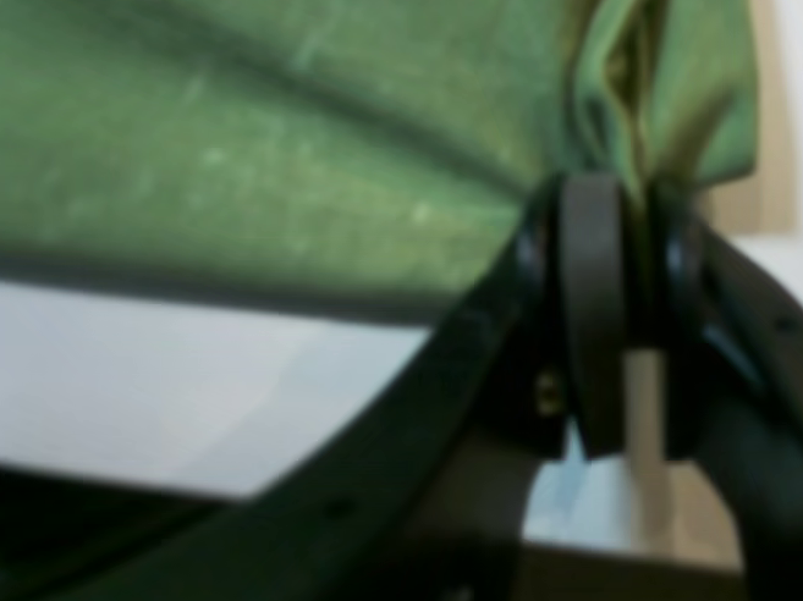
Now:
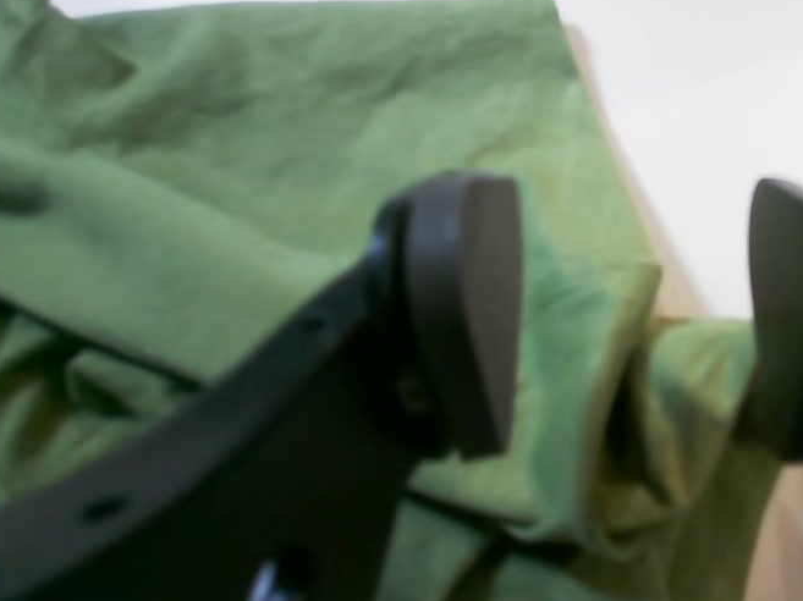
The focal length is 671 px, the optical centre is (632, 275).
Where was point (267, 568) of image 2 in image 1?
on the gripper
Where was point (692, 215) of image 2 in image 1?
out of view
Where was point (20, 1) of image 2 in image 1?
out of view
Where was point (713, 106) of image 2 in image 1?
out of view
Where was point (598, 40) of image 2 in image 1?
out of view
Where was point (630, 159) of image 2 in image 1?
out of view
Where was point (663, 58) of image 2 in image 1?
out of view
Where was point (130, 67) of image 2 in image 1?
out of view
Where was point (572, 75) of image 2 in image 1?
out of view
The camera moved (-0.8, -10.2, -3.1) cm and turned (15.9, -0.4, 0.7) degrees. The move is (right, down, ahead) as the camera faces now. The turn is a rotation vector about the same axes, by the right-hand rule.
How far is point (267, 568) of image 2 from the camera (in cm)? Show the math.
Match in image 1: it moves with the camera, so can't triangulate
Depth by eye ≈ 6.5 cm
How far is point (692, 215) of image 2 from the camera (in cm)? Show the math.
Match in image 1: out of view, so can't triangulate
Depth by eye ≈ 19.7 cm
